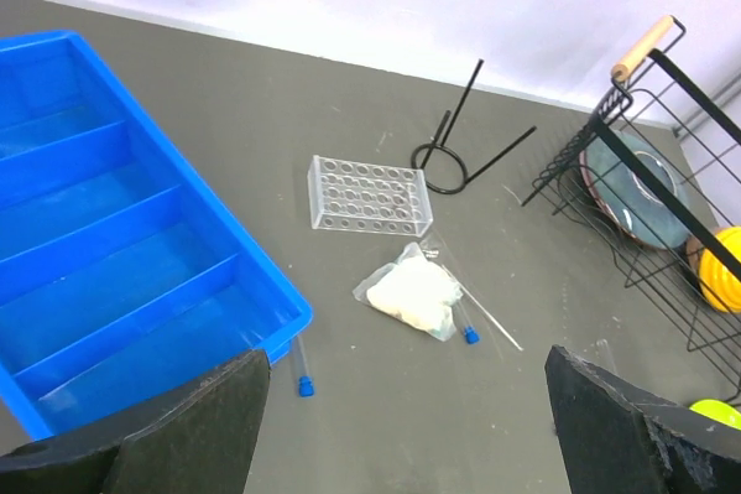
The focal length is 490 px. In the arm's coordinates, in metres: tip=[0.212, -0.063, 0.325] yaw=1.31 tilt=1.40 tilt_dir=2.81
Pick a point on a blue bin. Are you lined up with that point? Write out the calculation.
Blue bin: pixel (136, 284)
Spot straight below the gripper: (273, 492)
Error right in the image ≈ -0.146 m
Error up in the image ≈ 0.166 m
Image right, in the arm's axes = (cos(yaw), sin(yaw)) = (cos(1.31), sin(1.31)) = (0.258, 0.966)
Image up, in the arm's axes = (-sin(yaw), cos(yaw)) = (-0.966, 0.258)
Move = error right · image right + error up · image up = -0.146 · (0.258, 0.966) + 0.166 · (-0.966, 0.258) = (-0.198, -0.098) m
Goal = tip + move = (0.212, -0.063) + (-0.198, -0.098) = (0.014, -0.161) m
Length of the move = √((-0.198)² + (-0.098)²) = 0.221 m
Lined up (within 0.02 m)? 0.221 ≥ 0.02, so no
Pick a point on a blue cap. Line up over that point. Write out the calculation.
Blue cap: pixel (306, 384)
Spot straight below the gripper: (273, 492)
Error right in the image ≈ 0.016 m
Error up in the image ≈ 0.093 m
Image right, in the arm's axes = (cos(yaw), sin(yaw)) = (cos(1.31), sin(1.31)) = (0.258, 0.966)
Image up, in the arm's axes = (-sin(yaw), cos(yaw)) = (-0.966, 0.258)
Move = error right · image right + error up · image up = 0.016 · (0.258, 0.966) + 0.093 · (-0.966, 0.258) = (-0.086, 0.039) m
Goal = tip + move = (0.212, -0.063) + (-0.086, 0.039) = (0.126, -0.024) m
Length of the move = √((-0.086)² + 0.039²) = 0.094 m
Already lined up (within 0.02 m)? 0.094 ≥ 0.02, so no
